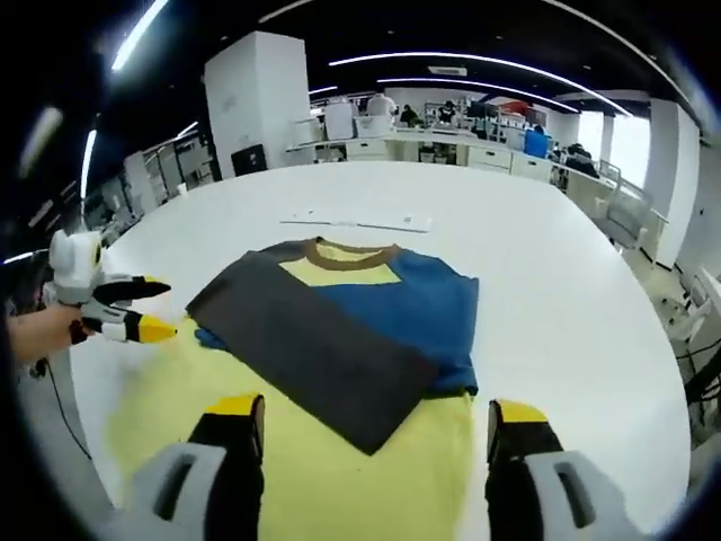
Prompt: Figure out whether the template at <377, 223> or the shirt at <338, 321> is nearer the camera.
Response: Pretty sure it's the shirt.

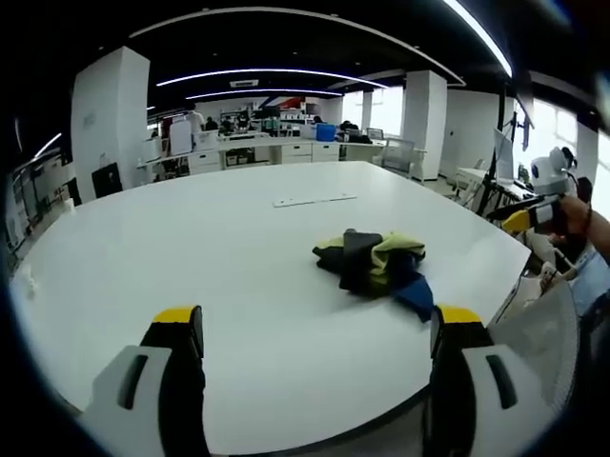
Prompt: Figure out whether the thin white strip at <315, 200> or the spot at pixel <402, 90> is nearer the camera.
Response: Pretty sure it's the thin white strip at <315, 200>.

